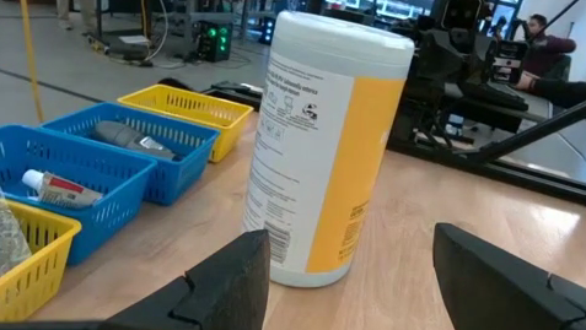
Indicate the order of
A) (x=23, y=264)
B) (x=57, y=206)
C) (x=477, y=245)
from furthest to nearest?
(x=57, y=206) → (x=23, y=264) → (x=477, y=245)

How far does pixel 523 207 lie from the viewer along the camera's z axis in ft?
1.92

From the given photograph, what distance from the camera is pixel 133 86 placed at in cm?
343.7

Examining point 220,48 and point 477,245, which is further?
point 220,48

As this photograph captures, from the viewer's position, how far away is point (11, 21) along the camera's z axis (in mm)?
4740

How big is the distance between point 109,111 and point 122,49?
424.3 centimetres

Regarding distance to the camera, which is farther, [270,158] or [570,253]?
[570,253]

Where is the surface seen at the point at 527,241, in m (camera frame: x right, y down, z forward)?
(0.298, 0.097, 0.487)

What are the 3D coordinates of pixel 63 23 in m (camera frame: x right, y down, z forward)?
(-2.789, -1.720, 4.957)

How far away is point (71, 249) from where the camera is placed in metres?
0.30

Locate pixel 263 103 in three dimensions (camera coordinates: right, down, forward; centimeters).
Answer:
(-2.2, -4.7, 30.4)

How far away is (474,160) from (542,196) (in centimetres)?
12.3

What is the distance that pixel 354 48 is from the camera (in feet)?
0.84

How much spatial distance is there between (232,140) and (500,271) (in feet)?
1.66

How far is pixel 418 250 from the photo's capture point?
1.388 ft

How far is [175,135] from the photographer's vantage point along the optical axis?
0.48 m

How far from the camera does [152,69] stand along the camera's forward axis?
4.04 m

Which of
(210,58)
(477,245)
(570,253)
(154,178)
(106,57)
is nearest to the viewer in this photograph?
(477,245)

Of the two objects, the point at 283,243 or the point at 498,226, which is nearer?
the point at 283,243

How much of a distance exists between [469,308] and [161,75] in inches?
162.75

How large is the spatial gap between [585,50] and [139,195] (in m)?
4.91

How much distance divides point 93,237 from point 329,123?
0.21 meters

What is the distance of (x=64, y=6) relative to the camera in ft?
15.36
